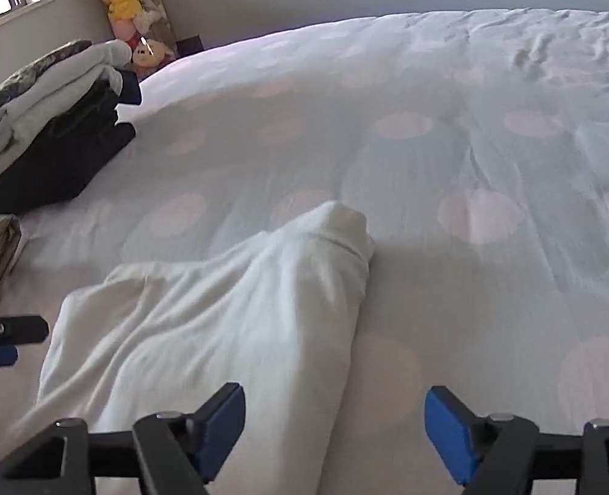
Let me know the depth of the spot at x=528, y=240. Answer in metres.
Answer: 0.328
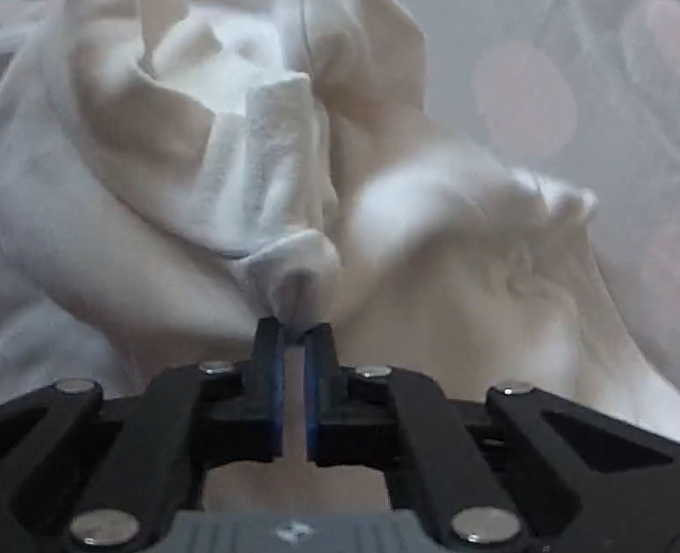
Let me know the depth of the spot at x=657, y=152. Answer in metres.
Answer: 0.398
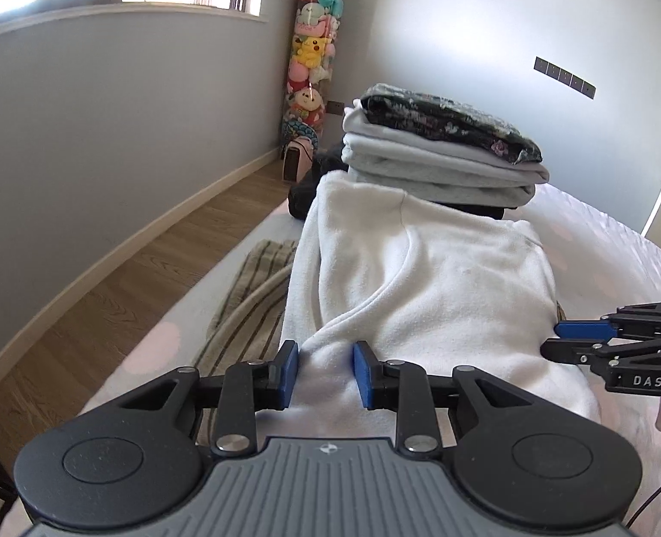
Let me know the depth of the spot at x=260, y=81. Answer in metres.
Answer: 1.536
